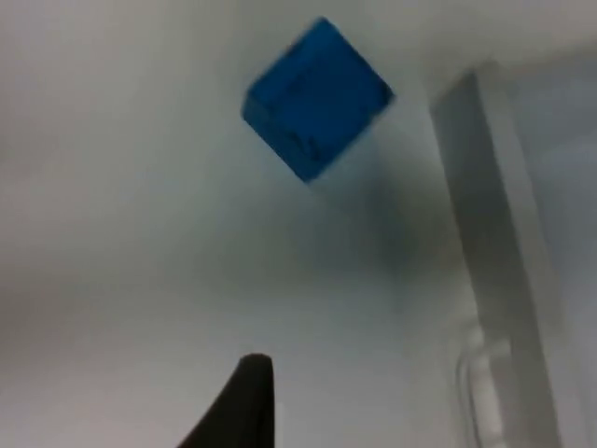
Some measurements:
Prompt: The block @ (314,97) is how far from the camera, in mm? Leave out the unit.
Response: 254

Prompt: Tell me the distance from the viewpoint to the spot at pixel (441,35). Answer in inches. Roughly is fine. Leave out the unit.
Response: 13

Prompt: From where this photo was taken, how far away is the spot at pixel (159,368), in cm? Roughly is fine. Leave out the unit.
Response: 29

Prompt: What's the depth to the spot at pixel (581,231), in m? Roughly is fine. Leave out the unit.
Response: 0.33

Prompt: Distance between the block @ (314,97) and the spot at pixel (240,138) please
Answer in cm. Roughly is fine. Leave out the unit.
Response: 6

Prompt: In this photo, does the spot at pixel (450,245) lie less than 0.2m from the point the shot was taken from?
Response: no

